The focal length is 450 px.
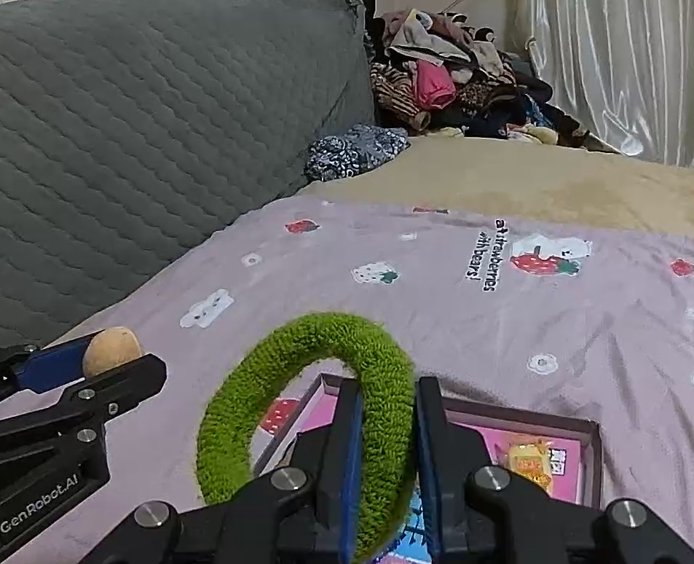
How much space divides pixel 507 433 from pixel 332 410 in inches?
7.43

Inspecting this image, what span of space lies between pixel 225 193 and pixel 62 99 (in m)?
0.47

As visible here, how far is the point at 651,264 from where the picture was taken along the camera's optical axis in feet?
2.10

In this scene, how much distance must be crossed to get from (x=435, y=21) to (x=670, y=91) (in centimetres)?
133.9

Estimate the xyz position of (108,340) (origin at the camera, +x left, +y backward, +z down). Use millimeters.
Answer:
(108, -180, 26)

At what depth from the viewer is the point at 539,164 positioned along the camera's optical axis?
1.22 m

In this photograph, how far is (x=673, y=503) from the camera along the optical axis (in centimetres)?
29.6

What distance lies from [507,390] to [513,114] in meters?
1.60

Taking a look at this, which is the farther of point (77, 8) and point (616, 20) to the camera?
point (616, 20)

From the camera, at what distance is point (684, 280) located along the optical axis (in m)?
0.59

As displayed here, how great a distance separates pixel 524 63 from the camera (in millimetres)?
2096

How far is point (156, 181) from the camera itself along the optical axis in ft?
2.80

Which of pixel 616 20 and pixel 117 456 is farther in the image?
pixel 616 20

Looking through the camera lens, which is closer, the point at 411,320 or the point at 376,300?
the point at 411,320

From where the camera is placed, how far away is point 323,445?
0.09 meters

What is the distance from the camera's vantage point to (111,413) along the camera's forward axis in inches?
6.14

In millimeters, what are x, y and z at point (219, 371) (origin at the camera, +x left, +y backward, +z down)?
(164, -550, 113)

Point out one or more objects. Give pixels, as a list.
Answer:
- green fuzzy ring [309,409]
